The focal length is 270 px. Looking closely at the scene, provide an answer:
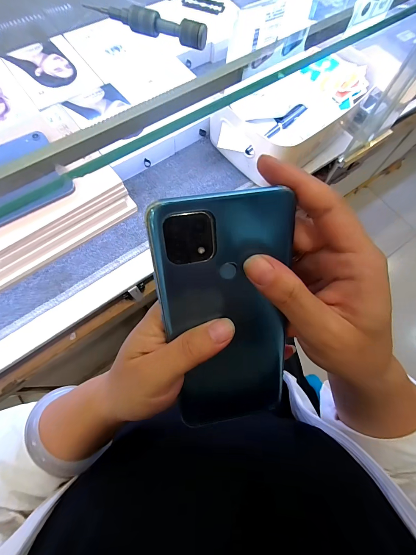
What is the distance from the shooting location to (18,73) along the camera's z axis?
0.52 m

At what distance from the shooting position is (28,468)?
8.06 inches

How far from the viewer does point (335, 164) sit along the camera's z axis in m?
0.60

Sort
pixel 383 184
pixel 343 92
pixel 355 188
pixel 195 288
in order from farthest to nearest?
pixel 383 184 > pixel 355 188 > pixel 343 92 > pixel 195 288

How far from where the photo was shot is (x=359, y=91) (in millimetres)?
496

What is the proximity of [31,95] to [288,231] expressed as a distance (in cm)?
60.6

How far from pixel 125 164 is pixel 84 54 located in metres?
0.29

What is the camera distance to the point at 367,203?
4.359 ft

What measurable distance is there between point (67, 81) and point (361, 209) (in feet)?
4.35

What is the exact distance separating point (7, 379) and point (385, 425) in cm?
53.7

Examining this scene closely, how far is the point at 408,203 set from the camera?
138.9cm

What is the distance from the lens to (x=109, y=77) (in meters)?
0.54

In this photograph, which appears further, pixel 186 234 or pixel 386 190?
pixel 386 190

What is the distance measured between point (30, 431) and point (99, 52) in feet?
2.26

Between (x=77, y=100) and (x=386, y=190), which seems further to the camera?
(x=386, y=190)

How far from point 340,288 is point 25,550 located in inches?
9.14

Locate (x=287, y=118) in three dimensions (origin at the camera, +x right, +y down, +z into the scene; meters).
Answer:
(0.142, -0.285, 0.482)

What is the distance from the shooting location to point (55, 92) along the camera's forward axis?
514 millimetres

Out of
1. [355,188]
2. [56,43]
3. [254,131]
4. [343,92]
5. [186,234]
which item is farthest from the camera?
[355,188]

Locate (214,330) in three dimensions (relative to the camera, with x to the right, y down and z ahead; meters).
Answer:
(0.004, 0.029, 0.149)

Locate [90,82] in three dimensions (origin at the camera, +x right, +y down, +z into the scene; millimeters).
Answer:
(-233, -384, 531)

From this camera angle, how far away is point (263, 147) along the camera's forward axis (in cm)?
45.0

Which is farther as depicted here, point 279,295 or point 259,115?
point 259,115
